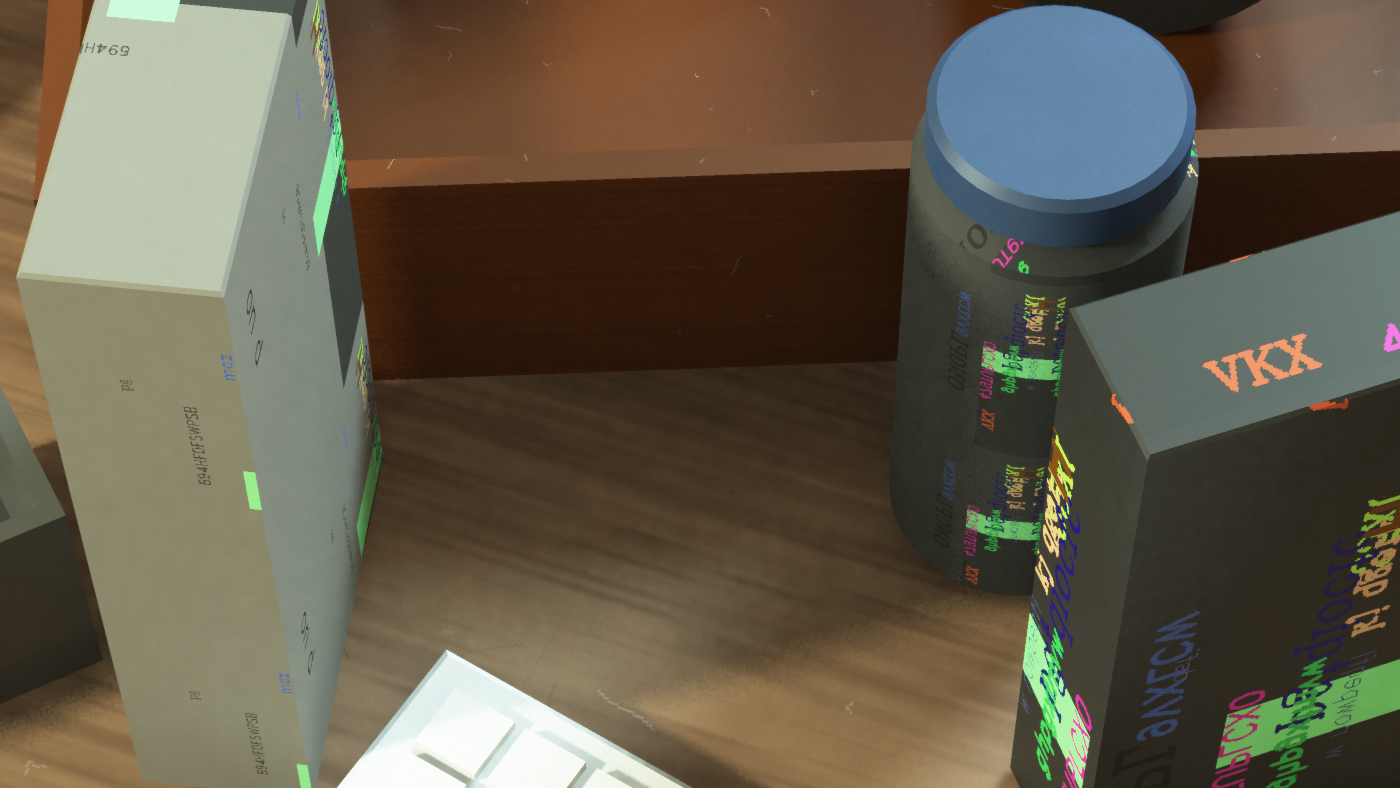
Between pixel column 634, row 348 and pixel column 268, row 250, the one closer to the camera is pixel column 268, row 250.
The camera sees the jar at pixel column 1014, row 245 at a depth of 77 cm.
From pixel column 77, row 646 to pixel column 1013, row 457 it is 22 cm.
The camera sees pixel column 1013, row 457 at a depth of 83 cm.
